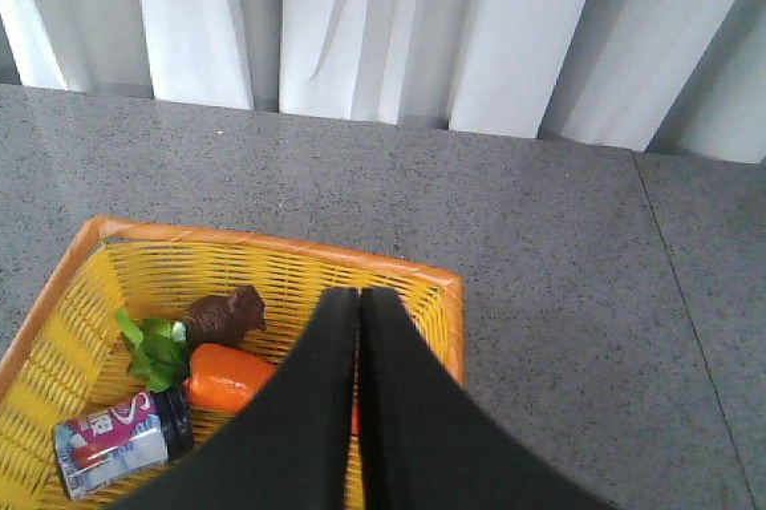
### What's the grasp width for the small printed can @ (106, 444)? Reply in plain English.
Side to side, the width of the small printed can @ (106, 444) is about 41 millimetres.

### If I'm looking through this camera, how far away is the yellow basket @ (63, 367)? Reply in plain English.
The estimated depth of the yellow basket @ (63, 367) from the camera is 442 millimetres.

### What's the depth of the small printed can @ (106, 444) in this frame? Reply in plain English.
From the viewpoint of this photo, the small printed can @ (106, 444) is 402 millimetres away.

